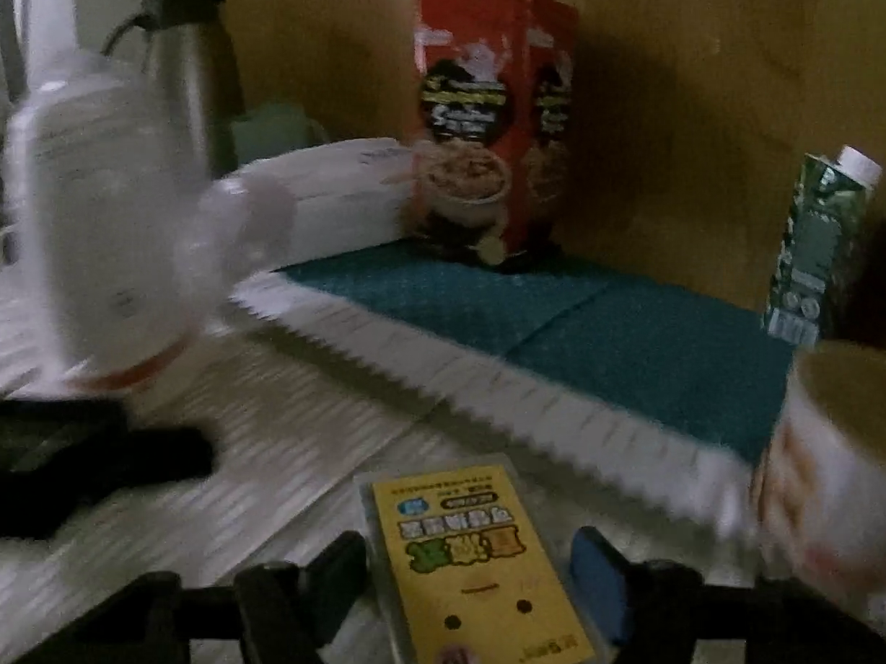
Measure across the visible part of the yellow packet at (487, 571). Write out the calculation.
Real span ≈ 3.9 cm
Endpoints: (399, 595), (548, 555)
Span in pixels = sqrt((548 - 399)^2 + (595 - 555)^2) = 154 px
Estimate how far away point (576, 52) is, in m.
0.336
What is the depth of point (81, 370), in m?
0.200
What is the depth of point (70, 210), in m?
0.166
